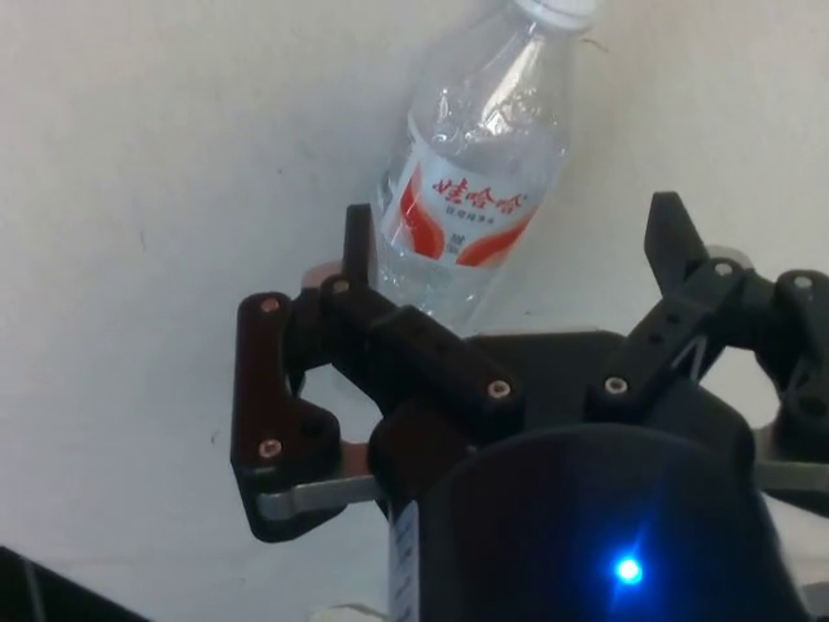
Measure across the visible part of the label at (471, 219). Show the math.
Physical size ≈ 5.5 cm
Opposite edges: (399, 179), (514, 244)
Apparent size = √((514 - 399)² + (244 - 179)²) = 132 px
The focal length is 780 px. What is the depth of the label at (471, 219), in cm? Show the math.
Distance = focal length · physical size / apparent size = 780 · 5.5 / 132 = 32.5 cm
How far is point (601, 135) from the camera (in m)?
0.357
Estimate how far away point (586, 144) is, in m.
0.360
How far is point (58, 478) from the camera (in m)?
0.543
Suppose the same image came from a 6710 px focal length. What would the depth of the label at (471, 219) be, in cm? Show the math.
Distance = focal length · physical size / apparent size = 6710 · 5.5 / 132 = 279.6 cm
